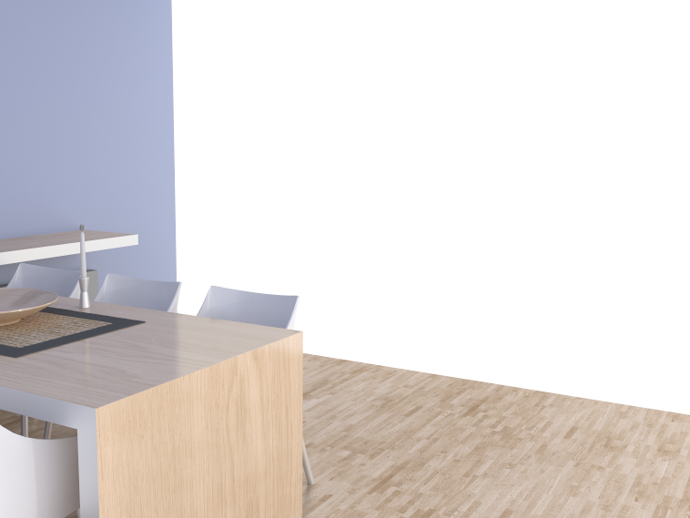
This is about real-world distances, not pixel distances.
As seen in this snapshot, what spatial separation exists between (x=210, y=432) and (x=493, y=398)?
7.83 ft

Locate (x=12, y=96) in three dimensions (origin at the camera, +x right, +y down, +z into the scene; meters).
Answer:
(-1.87, -0.91, 4.46)

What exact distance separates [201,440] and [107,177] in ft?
10.3

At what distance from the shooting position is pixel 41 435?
3789 millimetres

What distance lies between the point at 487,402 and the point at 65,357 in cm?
256

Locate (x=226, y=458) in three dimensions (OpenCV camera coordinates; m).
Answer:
(-0.37, 0.63, 2.53)

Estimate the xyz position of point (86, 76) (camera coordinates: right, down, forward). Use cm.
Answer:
(-160, -113, 493)

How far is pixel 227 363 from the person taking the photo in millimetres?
2497

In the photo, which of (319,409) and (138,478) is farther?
(319,409)

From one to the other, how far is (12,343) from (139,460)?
0.77 m

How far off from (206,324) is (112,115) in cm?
266

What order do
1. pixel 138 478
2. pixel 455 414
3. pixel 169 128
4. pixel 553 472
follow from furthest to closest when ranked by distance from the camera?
pixel 169 128, pixel 455 414, pixel 553 472, pixel 138 478

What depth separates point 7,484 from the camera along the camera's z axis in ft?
6.51

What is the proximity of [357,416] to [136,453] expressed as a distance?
82.6 inches

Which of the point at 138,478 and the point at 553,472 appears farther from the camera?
the point at 553,472

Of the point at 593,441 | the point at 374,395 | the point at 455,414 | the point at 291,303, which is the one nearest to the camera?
the point at 291,303

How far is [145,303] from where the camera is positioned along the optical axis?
142 inches

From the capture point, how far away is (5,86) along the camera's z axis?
14.5ft

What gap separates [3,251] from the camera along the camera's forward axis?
3.96 meters

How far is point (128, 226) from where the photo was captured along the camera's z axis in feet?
17.6

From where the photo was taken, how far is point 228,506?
2.56 meters

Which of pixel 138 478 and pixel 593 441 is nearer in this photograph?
pixel 138 478

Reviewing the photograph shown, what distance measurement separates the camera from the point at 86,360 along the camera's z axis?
2454 millimetres
